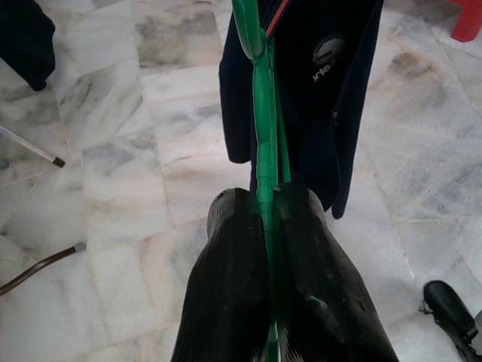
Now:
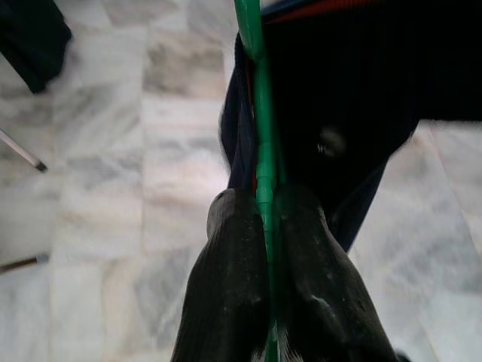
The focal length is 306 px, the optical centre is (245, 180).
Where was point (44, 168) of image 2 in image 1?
[62, 163]
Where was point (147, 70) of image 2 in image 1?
[140, 47]
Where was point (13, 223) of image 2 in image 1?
[46, 219]
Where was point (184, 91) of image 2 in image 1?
[181, 61]
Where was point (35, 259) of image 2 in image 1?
[74, 249]
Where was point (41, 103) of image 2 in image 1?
[44, 100]
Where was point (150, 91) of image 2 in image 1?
[147, 68]
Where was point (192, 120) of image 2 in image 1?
[195, 89]
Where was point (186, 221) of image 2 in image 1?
[208, 189]
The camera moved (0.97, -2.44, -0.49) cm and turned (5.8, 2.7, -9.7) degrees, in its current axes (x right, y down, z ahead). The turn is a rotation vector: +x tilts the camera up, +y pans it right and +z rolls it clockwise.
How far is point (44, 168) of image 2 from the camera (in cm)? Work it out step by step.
In image 1: (62, 163)
Lens distortion: small
With the camera's turn undone = (62, 163) rotated by (-5.8, -2.7, 9.7) degrees = (46, 161)
Shift in y = 161 - 168 = -7 px, too small to triangulate
Depth by eye ≈ 97.6 cm
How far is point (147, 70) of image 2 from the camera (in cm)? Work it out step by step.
In image 1: (140, 47)
Lens distortion: small
With the camera's turn undone = (140, 47) rotated by (-5.8, -2.7, 9.7) degrees = (149, 64)
Shift in y = 64 - 70 = -6 px, too small to triangulate
Depth by eye ≈ 113.5 cm
